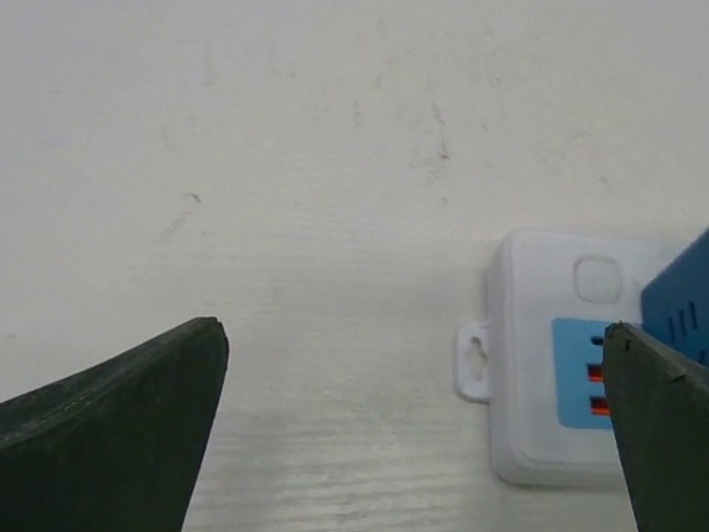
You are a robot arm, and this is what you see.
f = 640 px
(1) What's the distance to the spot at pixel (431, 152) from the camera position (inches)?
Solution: The camera is 10.1in from the spot at pixel (431, 152).
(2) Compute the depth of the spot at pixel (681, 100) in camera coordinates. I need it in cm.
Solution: Close to 27.5cm.
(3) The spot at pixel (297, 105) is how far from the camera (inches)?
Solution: It's 10.4in away.
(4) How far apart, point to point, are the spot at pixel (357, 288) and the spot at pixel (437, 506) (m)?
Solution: I'd say 0.078m.
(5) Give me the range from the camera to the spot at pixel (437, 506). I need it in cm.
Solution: I'd estimate 19.7cm.
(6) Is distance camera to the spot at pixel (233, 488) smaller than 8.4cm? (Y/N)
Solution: N
